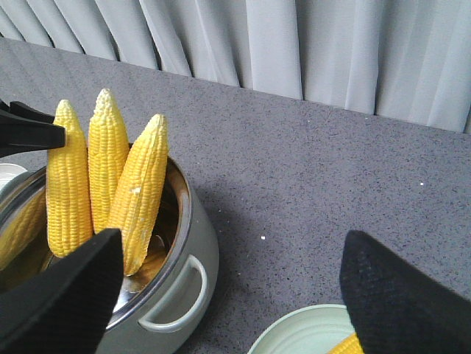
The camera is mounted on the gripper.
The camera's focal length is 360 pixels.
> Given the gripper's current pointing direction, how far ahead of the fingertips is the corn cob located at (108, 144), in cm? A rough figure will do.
27
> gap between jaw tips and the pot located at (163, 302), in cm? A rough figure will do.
23
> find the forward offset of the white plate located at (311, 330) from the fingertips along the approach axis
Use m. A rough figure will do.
0.19
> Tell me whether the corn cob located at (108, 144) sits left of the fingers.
yes
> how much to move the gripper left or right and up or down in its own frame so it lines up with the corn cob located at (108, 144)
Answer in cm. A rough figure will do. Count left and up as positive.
13, -5
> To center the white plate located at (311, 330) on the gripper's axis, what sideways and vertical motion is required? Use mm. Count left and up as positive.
-81, -225
